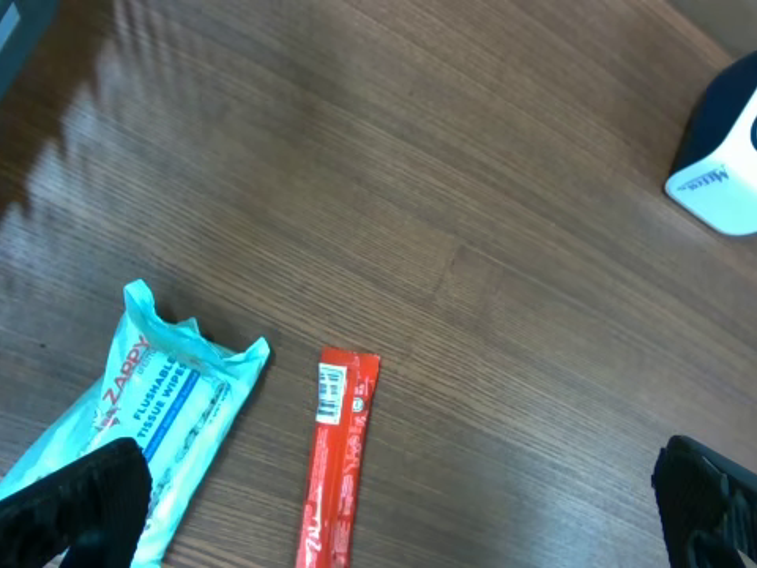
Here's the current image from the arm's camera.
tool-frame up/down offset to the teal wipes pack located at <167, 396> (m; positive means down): 0.08
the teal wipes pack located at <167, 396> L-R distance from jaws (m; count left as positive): 0.11
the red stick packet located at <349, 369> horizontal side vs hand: left
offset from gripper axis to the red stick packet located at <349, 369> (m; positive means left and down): (0.03, 0.10)
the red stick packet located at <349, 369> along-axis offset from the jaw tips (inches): 7
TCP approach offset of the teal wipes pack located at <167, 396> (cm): 12
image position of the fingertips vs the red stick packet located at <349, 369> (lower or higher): lower
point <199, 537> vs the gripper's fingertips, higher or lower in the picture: lower
